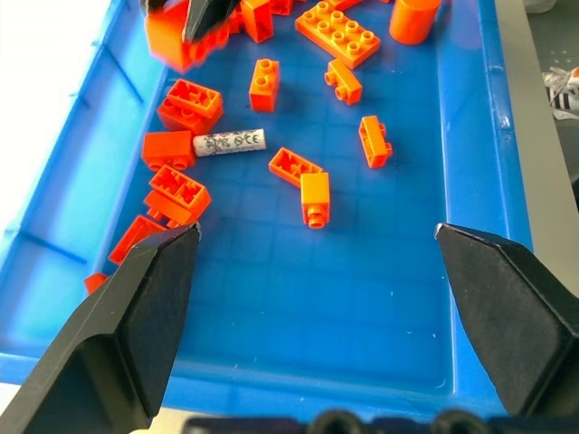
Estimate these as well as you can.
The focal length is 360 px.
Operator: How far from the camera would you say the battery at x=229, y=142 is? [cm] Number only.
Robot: 21.9
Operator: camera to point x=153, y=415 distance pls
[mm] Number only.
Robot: 70
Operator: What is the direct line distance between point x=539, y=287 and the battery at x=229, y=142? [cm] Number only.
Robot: 18.6
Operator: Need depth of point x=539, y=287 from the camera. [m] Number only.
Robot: 0.063
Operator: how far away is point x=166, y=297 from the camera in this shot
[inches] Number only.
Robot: 2.9
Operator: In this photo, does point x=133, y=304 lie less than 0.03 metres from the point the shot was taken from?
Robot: No
